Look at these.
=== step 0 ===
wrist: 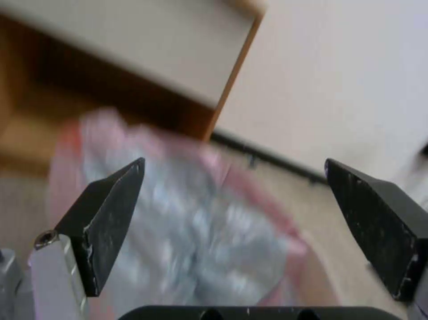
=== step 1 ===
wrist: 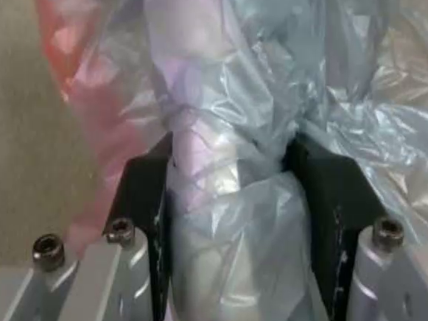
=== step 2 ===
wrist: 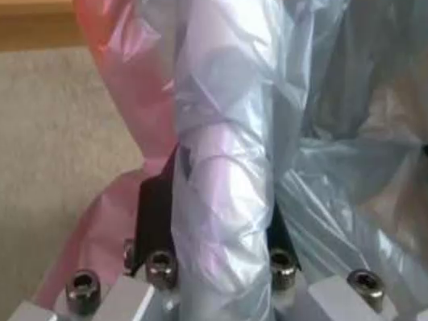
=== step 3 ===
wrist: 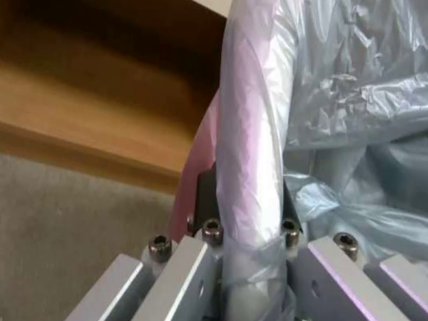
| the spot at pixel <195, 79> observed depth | 58.1 centimeters |
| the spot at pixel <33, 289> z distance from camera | 32.8 centimeters |
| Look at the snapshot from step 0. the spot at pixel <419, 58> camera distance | 93.2 centimeters |
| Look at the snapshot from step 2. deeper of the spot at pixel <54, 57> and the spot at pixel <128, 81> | the spot at pixel <54, 57> |
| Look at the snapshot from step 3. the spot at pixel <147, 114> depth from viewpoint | 46.6 centimeters |
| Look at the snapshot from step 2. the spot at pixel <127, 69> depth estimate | 13.5 centimeters |
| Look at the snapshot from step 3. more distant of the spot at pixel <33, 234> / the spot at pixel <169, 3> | the spot at pixel <169, 3> |
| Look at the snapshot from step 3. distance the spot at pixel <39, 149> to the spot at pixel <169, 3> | 33.9 centimeters |
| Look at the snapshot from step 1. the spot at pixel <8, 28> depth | 34.5 centimeters |
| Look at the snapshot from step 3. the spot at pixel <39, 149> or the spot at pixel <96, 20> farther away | the spot at pixel <96, 20> |
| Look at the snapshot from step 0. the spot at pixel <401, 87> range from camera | 99.6 centimeters |
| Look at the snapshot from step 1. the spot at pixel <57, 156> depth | 33.4 centimeters |
